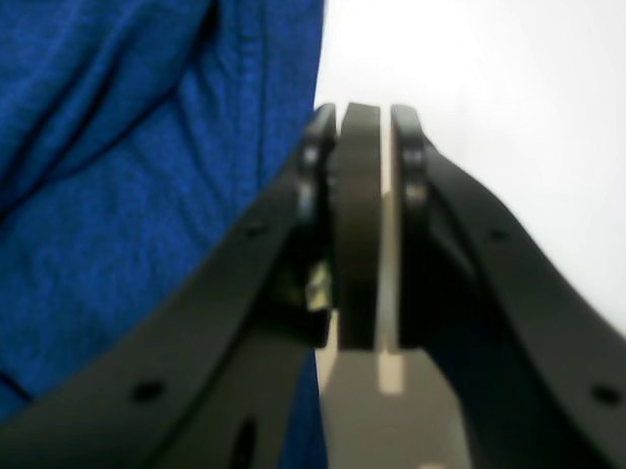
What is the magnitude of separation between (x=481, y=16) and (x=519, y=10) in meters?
0.011

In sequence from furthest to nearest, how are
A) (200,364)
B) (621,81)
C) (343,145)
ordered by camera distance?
(621,81) → (343,145) → (200,364)

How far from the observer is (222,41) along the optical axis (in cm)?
15.8

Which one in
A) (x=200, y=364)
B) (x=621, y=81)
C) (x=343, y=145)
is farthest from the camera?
(x=621, y=81)

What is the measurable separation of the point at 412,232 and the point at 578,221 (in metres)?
0.086

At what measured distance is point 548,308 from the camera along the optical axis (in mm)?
66

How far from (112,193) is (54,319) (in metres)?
0.041

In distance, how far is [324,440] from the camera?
17.0cm

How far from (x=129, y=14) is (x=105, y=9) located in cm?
1.0

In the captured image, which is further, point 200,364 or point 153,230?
point 153,230

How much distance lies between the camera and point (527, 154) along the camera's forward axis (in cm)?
15.5

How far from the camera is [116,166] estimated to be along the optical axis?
6.80 inches

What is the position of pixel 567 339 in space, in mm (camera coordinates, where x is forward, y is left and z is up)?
(62, -29, -12)

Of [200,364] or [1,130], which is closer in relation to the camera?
[200,364]

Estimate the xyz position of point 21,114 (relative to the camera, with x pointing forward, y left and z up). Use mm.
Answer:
(159, 78, 33)

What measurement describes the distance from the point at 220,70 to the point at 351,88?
0.038 meters

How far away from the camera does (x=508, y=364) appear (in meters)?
0.066

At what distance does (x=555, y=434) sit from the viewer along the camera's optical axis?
0.056 meters

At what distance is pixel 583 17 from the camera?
149 millimetres

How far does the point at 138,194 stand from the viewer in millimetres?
171

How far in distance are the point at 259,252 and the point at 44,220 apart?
11.9cm

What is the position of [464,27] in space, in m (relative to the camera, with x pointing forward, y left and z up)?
(0.155, -0.044, 0.060)
